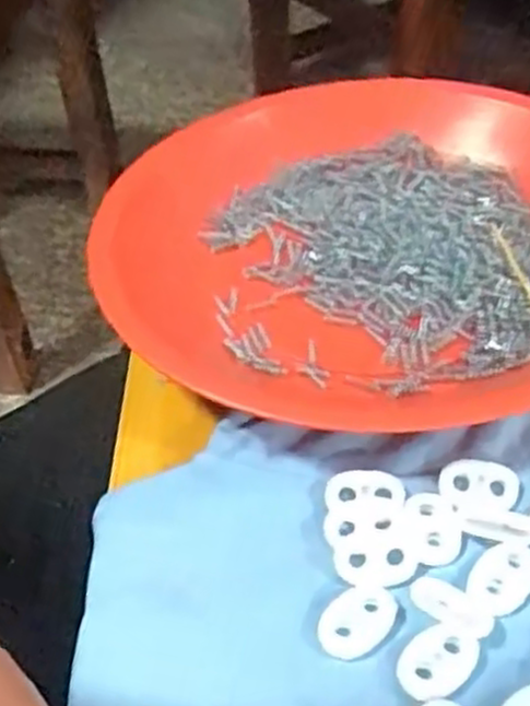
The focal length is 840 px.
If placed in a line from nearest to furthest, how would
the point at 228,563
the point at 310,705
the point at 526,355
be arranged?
1. the point at 310,705
2. the point at 228,563
3. the point at 526,355

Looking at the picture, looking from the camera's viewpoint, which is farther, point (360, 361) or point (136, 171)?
point (136, 171)

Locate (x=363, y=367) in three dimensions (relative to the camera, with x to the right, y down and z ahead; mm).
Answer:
(32, 5, 275)

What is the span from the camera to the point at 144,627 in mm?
222

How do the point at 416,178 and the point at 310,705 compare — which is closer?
the point at 310,705

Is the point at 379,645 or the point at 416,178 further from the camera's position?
the point at 416,178

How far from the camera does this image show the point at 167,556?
0.235 meters

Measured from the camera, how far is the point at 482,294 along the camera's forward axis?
29.0 centimetres

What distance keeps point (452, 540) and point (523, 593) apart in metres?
0.023

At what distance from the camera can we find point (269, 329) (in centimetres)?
29.4

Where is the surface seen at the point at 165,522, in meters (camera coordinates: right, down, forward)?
(-0.029, 0.049, 0.240)

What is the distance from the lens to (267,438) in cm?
25.3

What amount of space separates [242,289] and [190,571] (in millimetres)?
115

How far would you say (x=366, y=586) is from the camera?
0.717 feet

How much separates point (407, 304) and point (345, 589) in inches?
4.34

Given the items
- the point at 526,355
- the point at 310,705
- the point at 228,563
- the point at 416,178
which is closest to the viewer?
the point at 310,705

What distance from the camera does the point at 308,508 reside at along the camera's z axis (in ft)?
0.789

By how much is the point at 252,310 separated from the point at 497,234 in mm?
94

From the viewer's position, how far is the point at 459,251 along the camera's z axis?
0.303 metres

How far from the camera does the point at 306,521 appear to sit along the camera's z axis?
0.778 feet

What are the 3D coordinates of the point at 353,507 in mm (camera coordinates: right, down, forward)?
(25, 43, 233)

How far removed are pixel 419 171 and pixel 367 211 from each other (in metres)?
0.036

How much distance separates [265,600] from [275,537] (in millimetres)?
19
